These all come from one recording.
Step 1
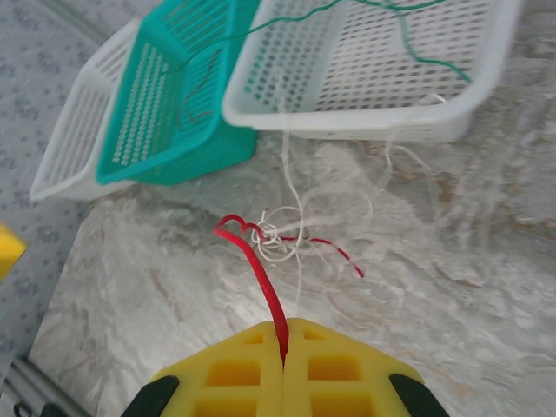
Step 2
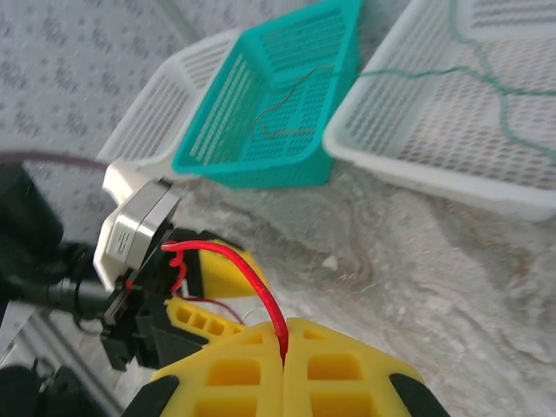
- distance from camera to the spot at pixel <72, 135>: 70.3cm
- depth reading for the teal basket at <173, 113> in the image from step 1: 62.6cm
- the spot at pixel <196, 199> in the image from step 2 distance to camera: 63.4cm
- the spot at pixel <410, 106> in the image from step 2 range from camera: 46.9cm
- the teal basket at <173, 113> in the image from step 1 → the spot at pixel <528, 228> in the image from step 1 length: 56.8cm
